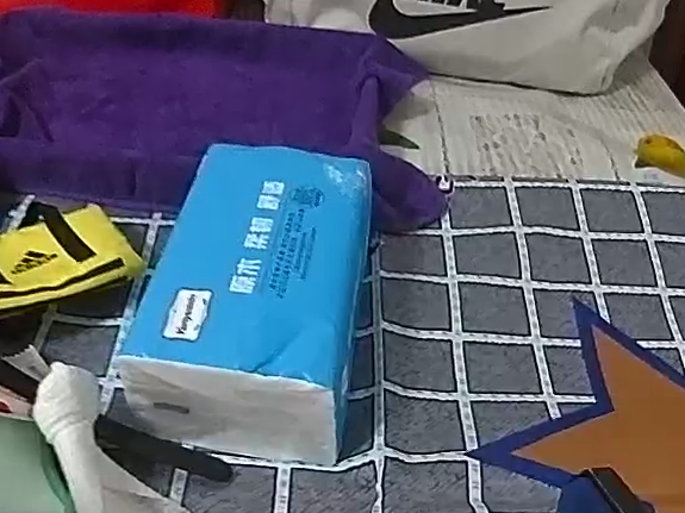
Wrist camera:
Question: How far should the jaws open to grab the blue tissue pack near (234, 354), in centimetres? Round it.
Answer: That'd be about 9 cm.

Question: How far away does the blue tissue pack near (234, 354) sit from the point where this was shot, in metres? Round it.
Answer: Roughly 0.28 m.

